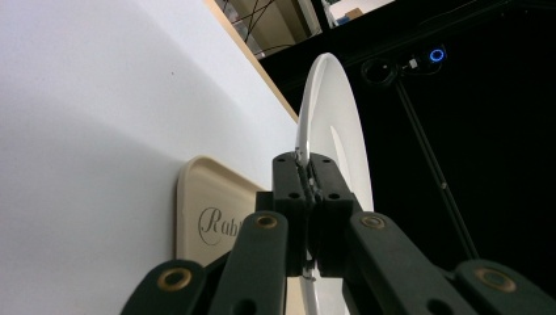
Prompt: how far apart the point at x=491, y=211 and the point at x=300, y=45
1. 1118 mm 2. 520 mm
Response: 1

Prompt: how far apart the point at x=294, y=251 and the point at x=21, y=67
1. 76 mm 2. 286 mm 3. 148 mm 4. 552 mm
Response: 3

Prompt: how far apart the point at x=439, y=127 and the point at x=80, y=95
1. 2308 mm 2. 1416 mm
Response: 2

Prompt: Range to the point at x=491, y=211?
1. 1191 mm 2. 2504 mm
Response: 1

Prompt: distance camera the point at x=21, y=67
1. 130 mm 2. 90 mm 3. 62 mm
Response: 1

